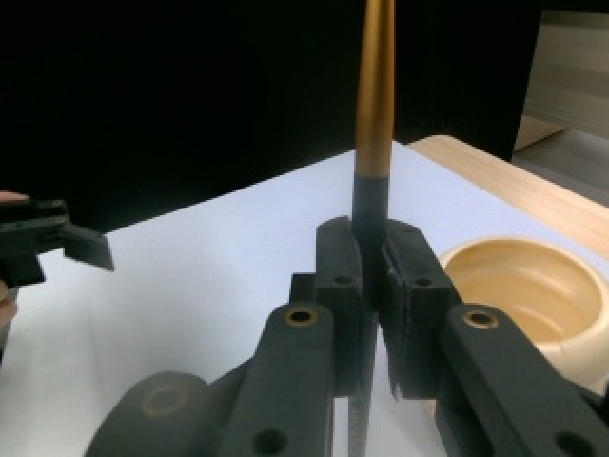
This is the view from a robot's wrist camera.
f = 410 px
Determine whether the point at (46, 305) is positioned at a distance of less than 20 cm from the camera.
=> no
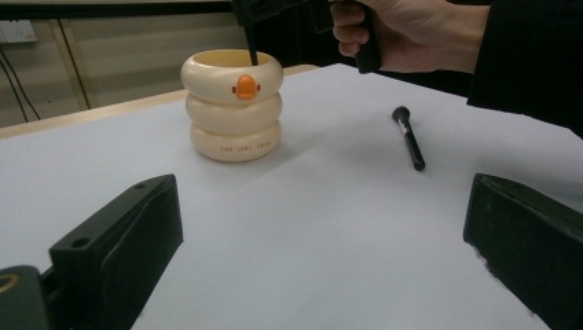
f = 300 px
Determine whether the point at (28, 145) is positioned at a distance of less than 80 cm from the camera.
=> yes
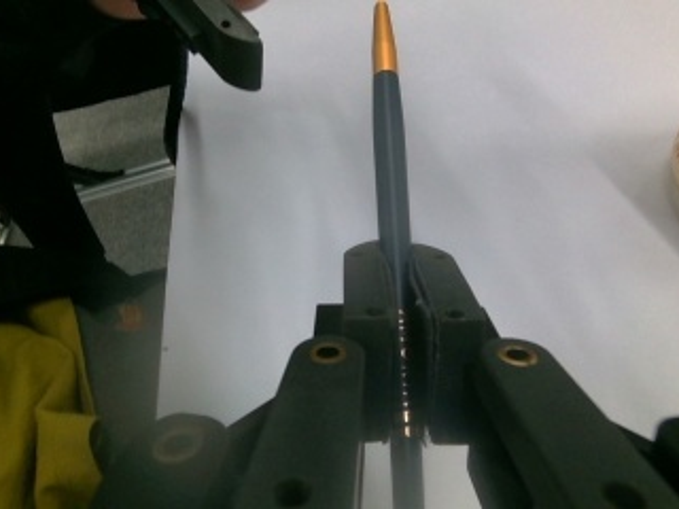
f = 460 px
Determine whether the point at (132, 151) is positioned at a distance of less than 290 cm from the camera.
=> yes
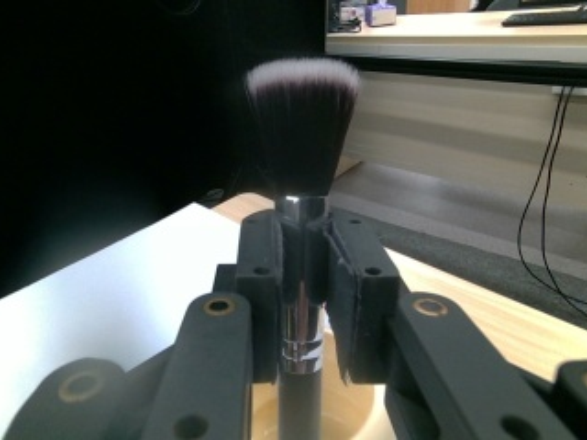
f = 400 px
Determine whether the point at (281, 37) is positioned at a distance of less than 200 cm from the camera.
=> yes
